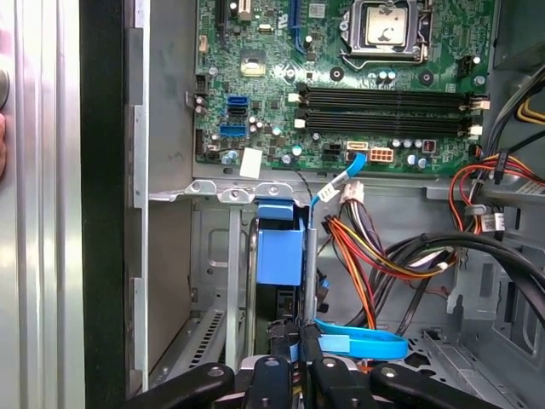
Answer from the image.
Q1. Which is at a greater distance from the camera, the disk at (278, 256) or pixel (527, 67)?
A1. My answer is pixel (527, 67).

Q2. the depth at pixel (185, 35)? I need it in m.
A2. Roughly 0.275 m.

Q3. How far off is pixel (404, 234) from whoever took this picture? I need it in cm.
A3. 31.7 cm, roughly.

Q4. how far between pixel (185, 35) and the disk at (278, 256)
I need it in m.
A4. About 0.213 m, straight-line.

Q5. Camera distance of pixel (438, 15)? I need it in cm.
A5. Maybe 28.5 cm.

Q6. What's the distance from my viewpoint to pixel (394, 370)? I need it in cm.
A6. I'd say 10.7 cm.

